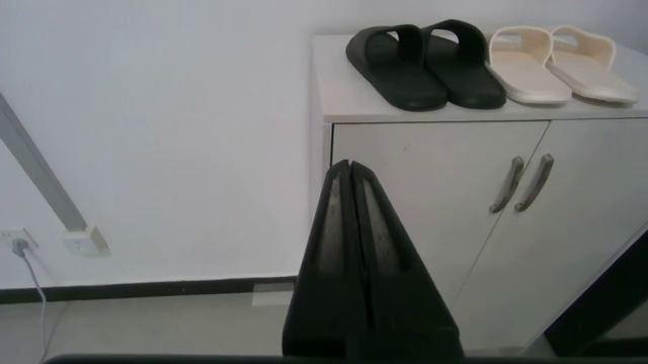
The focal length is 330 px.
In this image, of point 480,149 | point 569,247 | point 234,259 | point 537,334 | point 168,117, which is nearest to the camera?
point 480,149

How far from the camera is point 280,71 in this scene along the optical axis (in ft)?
2.124

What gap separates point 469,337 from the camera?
801mm

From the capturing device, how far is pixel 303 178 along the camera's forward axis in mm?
812

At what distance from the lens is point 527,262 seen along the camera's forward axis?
600 mm

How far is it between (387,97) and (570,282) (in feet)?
1.946

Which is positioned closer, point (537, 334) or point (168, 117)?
point (168, 117)

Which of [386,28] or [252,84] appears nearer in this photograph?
[386,28]

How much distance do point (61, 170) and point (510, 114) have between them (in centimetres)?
89.9

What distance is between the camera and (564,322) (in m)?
0.936

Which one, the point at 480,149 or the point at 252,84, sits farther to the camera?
the point at 252,84

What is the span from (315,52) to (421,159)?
0.249 m

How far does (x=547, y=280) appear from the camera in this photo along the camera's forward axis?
2.127ft

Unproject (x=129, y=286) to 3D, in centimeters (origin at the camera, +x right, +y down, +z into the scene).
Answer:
(-59.7, 31.4, 103.0)

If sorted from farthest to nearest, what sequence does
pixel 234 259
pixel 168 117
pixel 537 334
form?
pixel 234 259 → pixel 537 334 → pixel 168 117

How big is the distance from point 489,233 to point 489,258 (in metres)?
0.075

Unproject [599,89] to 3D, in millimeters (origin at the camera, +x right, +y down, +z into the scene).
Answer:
(344, -120, 396)

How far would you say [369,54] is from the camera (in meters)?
0.468

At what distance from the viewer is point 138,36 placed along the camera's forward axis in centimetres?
59.3

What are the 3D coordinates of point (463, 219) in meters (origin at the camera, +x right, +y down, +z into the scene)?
(0.221, 0.051, 0.505)

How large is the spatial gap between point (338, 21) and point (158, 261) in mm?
827

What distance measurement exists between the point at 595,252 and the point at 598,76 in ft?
1.146

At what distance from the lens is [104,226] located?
0.873 m
